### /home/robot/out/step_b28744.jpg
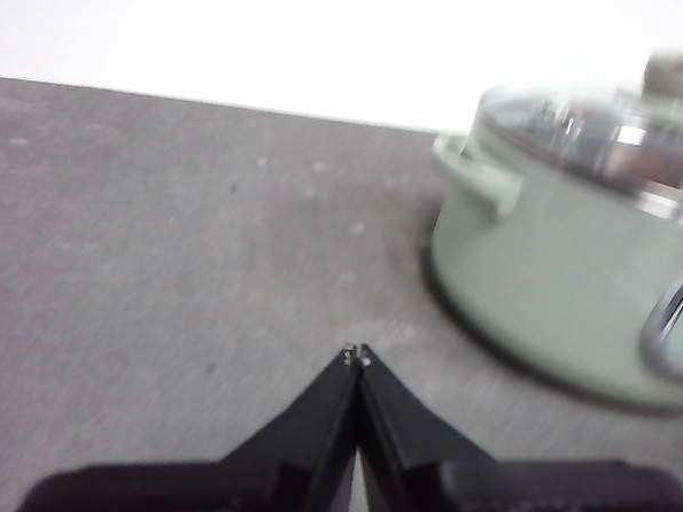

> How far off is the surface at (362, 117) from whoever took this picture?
789 millimetres
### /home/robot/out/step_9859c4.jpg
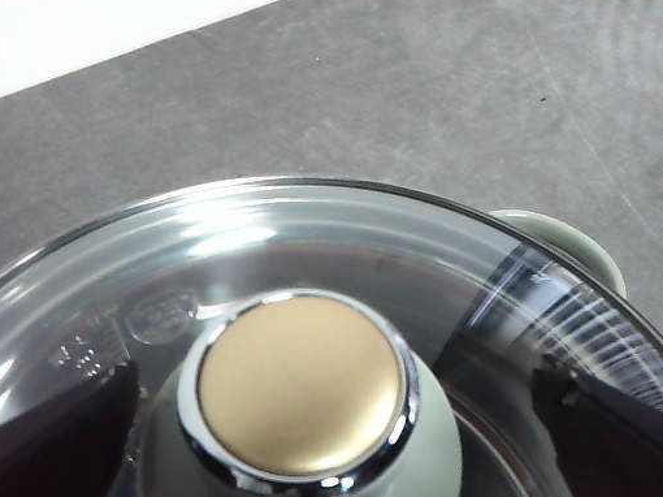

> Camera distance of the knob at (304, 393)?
109 millimetres
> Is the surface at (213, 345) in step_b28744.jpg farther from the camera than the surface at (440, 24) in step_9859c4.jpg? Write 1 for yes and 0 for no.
0
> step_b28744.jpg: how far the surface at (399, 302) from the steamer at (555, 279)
126 millimetres
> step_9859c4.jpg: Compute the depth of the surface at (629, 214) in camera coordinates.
414 millimetres
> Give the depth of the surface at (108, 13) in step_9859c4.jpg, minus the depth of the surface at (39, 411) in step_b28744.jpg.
251 millimetres
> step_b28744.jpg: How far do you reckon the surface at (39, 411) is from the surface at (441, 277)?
263 millimetres
